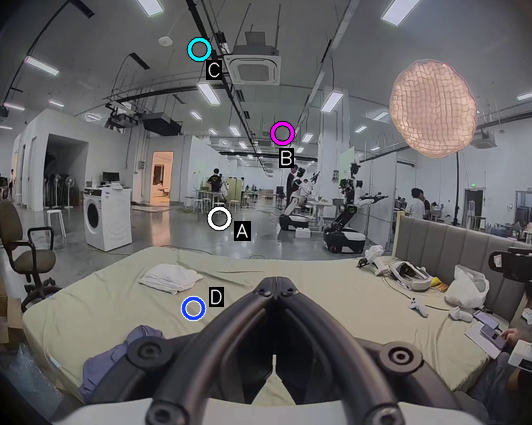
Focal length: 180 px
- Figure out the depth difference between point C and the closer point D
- ~319 cm
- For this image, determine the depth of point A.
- ~551 cm
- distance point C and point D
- ~643 cm
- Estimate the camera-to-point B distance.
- ~874 cm
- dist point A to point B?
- ~580 cm
